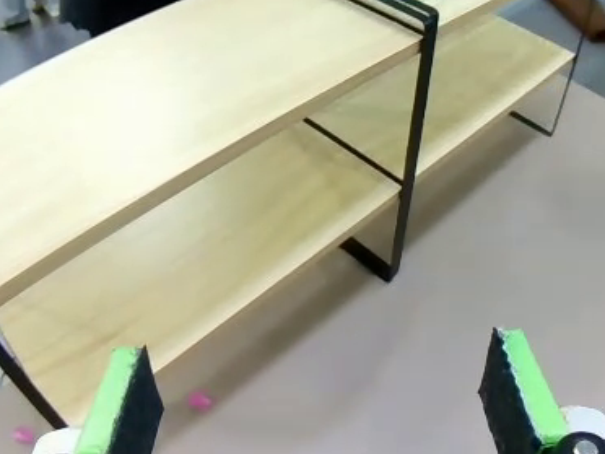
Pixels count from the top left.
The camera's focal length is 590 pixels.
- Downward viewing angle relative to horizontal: 48 deg
